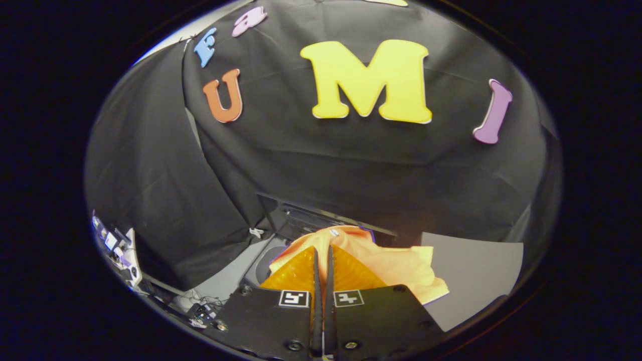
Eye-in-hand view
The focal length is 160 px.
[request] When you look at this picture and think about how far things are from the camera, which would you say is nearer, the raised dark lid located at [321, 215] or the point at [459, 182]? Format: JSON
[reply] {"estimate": "raised dark lid located at [321, 215]"}
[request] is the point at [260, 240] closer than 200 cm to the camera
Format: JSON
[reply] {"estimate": true}
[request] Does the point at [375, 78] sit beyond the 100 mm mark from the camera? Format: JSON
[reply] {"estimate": true}
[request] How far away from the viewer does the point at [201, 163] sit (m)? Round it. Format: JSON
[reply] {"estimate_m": 0.79}
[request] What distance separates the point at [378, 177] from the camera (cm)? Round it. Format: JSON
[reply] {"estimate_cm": 61}
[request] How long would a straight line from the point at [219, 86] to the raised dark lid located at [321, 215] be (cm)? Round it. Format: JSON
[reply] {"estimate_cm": 80}
